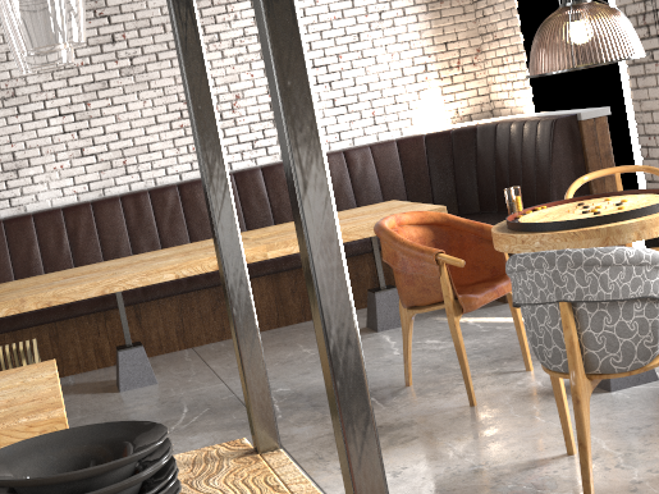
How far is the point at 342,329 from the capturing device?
1.19m

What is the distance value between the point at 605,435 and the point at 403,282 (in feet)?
4.21

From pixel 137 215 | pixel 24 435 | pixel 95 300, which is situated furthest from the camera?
pixel 137 215

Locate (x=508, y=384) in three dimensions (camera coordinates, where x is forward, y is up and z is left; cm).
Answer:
(574, -68, -88)

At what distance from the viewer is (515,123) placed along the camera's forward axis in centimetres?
819

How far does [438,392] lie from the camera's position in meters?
5.82

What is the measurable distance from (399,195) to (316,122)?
302 inches

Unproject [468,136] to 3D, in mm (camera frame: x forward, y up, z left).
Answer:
(8655, 836, -1043)

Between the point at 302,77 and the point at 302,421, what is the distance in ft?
15.3

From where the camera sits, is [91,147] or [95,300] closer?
[95,300]

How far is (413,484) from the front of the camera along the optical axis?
4.57 m

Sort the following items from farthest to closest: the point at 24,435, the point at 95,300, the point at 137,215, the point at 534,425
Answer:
the point at 137,215, the point at 95,300, the point at 534,425, the point at 24,435

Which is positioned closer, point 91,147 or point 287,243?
point 287,243

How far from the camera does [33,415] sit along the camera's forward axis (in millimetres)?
3530

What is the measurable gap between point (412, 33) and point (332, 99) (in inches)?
34.0

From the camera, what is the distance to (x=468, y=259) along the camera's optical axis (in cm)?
594

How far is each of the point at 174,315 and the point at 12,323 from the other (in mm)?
1131

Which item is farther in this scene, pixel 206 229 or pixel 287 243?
pixel 206 229

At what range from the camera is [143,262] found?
279 inches

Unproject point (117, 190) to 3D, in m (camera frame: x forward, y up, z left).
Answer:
(8.77, 0.45, 1.66)

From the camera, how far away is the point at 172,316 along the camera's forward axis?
7970mm

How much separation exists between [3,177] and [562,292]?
569 centimetres

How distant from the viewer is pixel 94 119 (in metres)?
8.68
